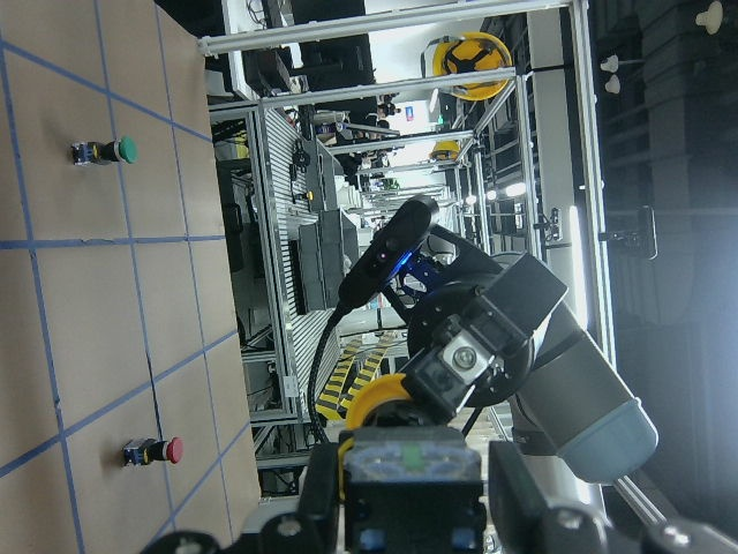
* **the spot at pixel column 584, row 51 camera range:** 124 cm.
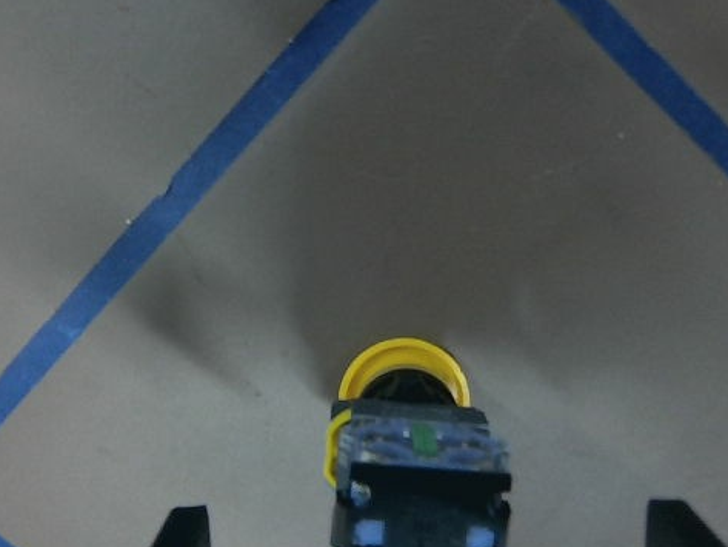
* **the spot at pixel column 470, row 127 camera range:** 20 cm.
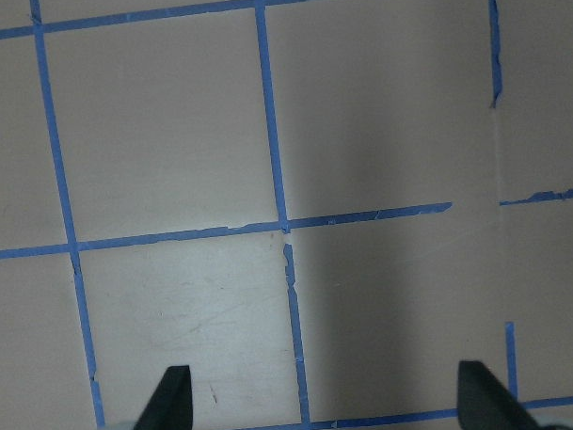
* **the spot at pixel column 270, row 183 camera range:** 48 cm.
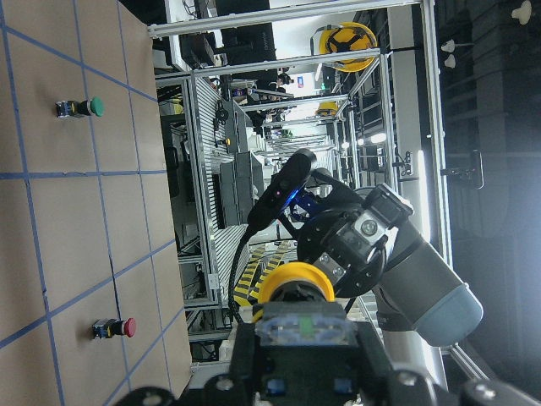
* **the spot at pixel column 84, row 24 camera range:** 88 cm.
